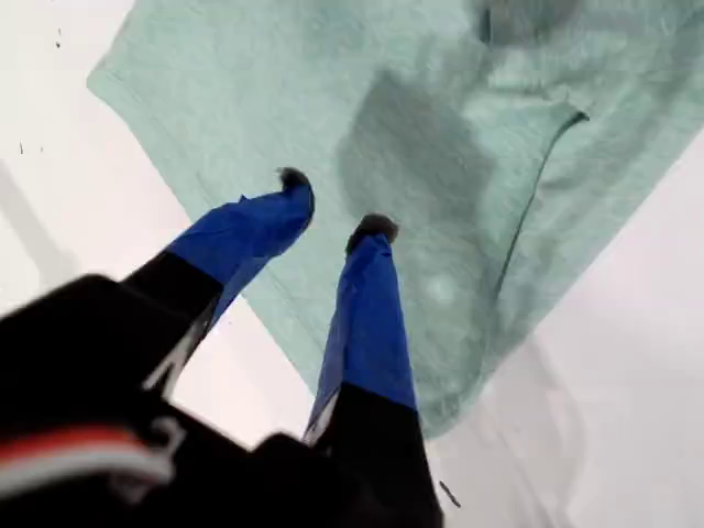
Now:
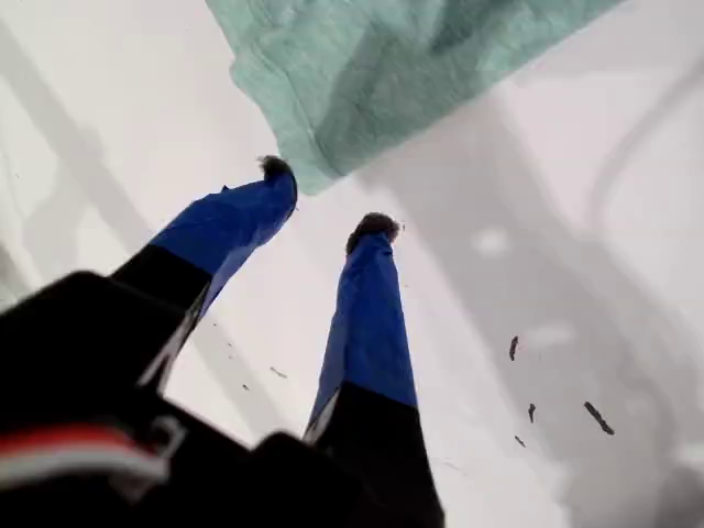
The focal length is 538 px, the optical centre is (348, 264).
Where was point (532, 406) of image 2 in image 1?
hidden
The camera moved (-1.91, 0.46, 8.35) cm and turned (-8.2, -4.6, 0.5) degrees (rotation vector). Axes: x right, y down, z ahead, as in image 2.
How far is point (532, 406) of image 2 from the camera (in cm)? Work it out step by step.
Match in image 1: hidden, so can't triangulate
Estimated depth: about 22.0 cm
